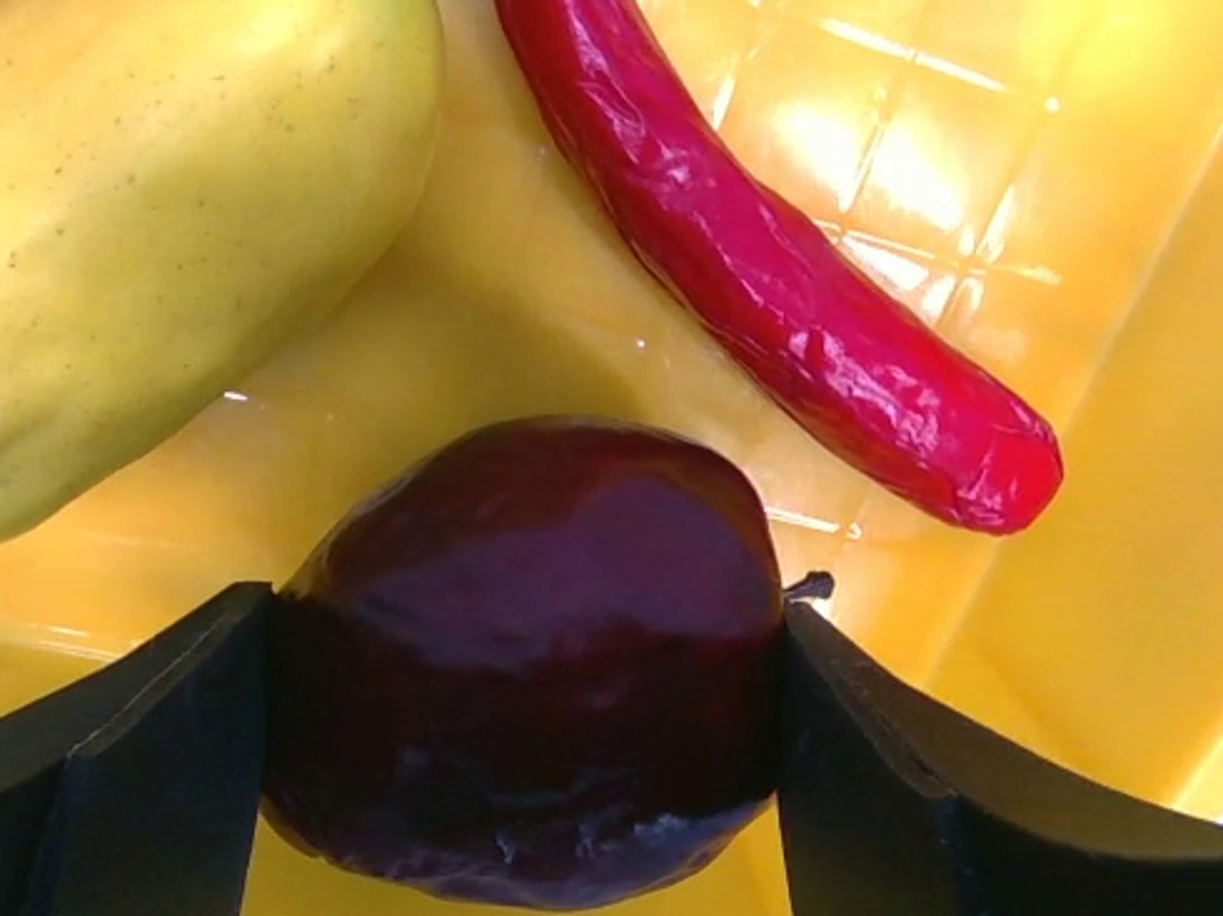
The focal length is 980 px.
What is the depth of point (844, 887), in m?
0.100
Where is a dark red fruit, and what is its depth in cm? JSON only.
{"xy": [530, 687], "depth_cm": 11.5}
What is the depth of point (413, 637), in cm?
11.6
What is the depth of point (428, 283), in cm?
16.3
